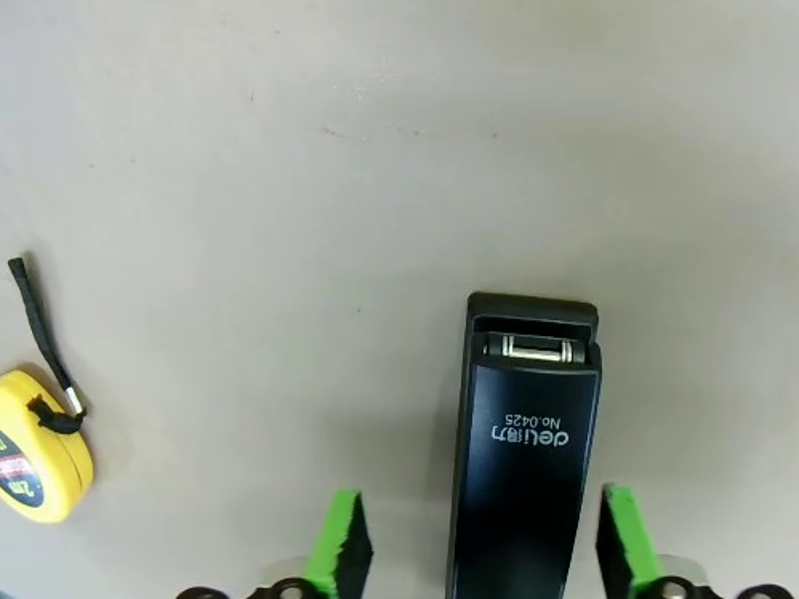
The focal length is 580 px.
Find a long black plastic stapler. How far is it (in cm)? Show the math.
Position in the image: (524, 423)
Edge pixels: (453, 497), (579, 506)
Size in the image = √((579 − 453)² + (506 − 497)²) = 126 px
Physical size ≈ 2.8 cm
Distance from the camera = focal length × physical size / size in the image = 580 × 2.8 / 126 = 12.9 cm
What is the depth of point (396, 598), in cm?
20.8
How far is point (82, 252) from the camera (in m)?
0.144
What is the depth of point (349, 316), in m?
0.151
